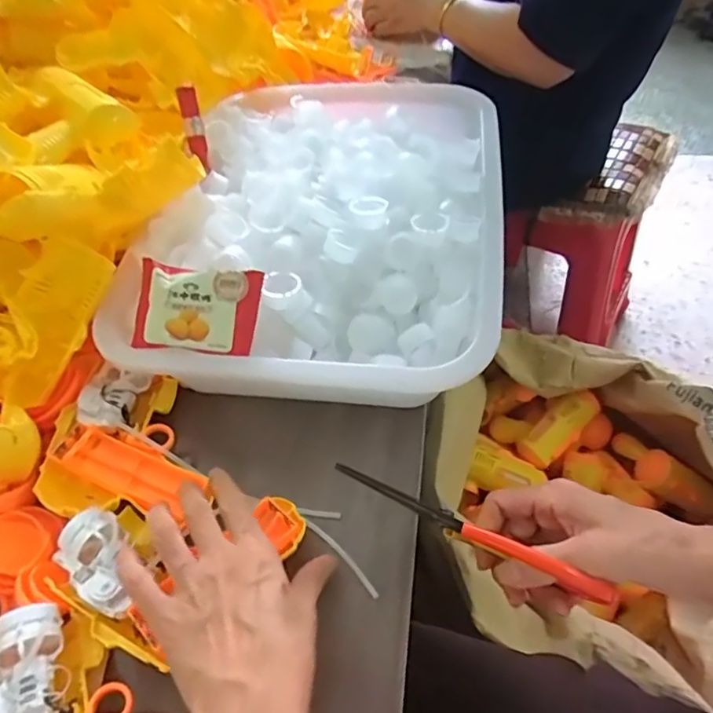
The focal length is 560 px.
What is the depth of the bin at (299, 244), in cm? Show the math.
Edge pixels: (99, 306), (503, 303)
Physical size ≈ 35.1 cm
Apparent size = √((503 - 99)² + (306 - 303)²) = 404 px
Distance = focal length × physical size / apparent size = 560 × 35.1 / 404 = 48.7 cm
